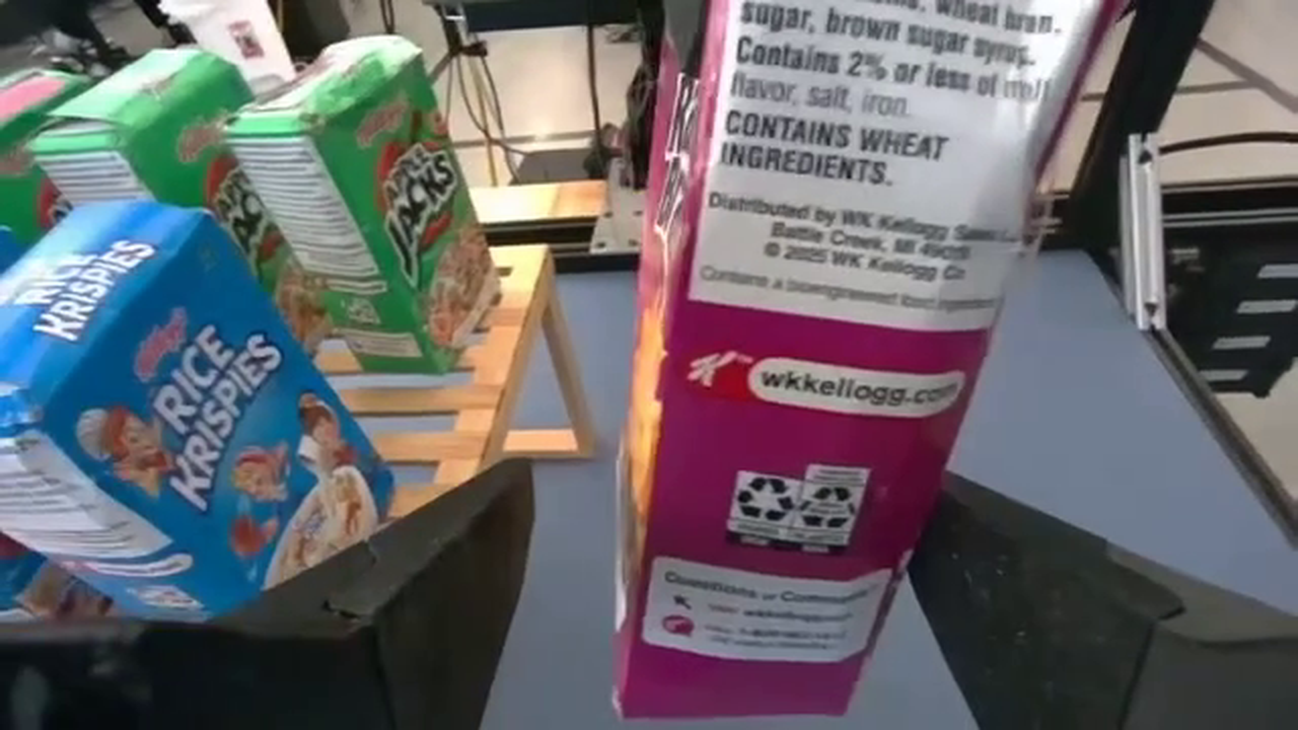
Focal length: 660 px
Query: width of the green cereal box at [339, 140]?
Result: roughly 7.7 centimeters
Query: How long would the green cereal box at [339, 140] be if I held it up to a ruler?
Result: roughly 12.3 centimeters
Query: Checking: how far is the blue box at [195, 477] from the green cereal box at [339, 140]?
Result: roughly 12.1 centimeters
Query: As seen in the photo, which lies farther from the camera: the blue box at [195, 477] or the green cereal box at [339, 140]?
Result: the green cereal box
